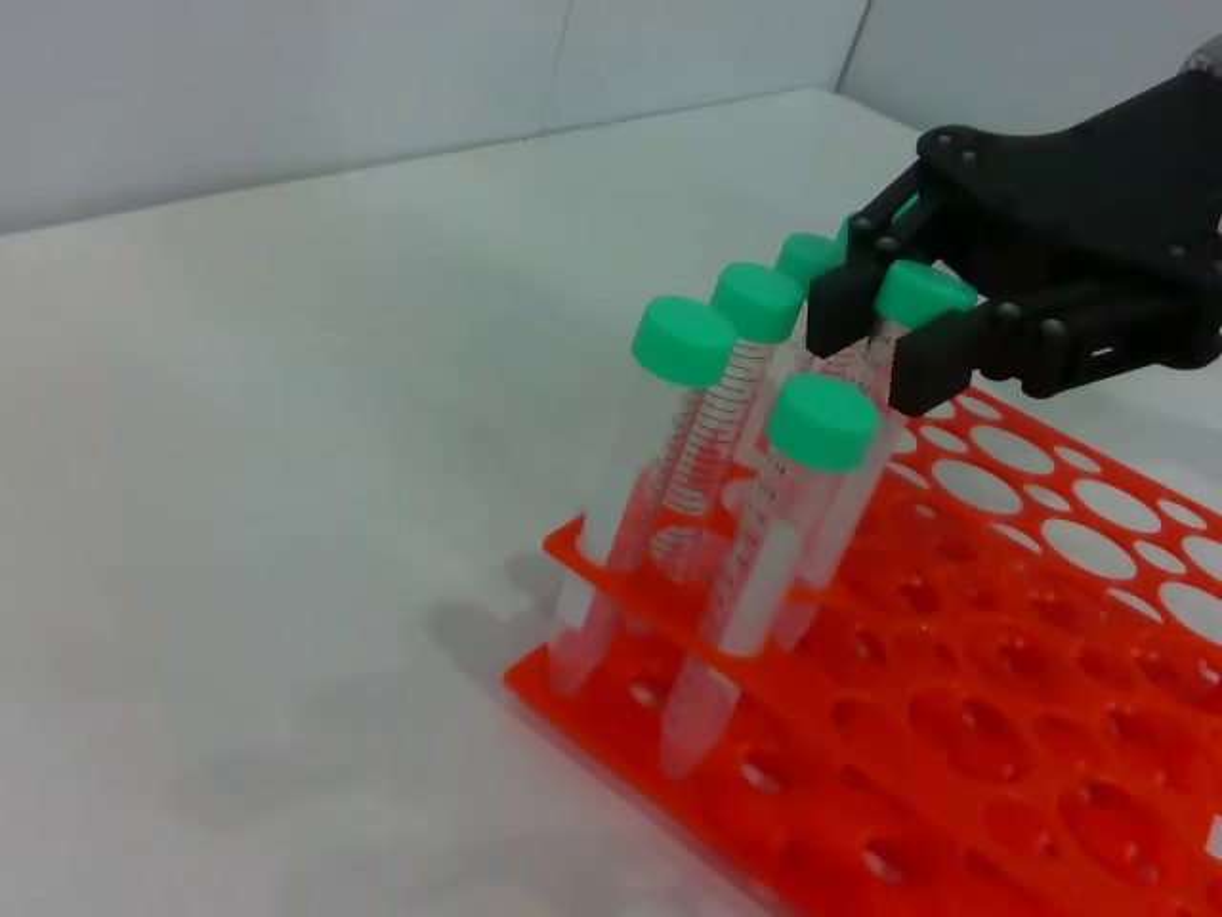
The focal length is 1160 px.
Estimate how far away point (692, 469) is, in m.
0.297
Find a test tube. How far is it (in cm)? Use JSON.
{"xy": [684, 339], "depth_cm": 24.7}
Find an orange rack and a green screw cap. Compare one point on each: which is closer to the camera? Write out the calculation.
Orange rack: at (1072, 692), depth ≈ 30.0 cm
Green screw cap: at (825, 421), depth ≈ 23.3 cm
Depths: 23.3 < 30.0
Closer to the camera: green screw cap
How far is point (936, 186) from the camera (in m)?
0.293
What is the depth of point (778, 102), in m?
0.867
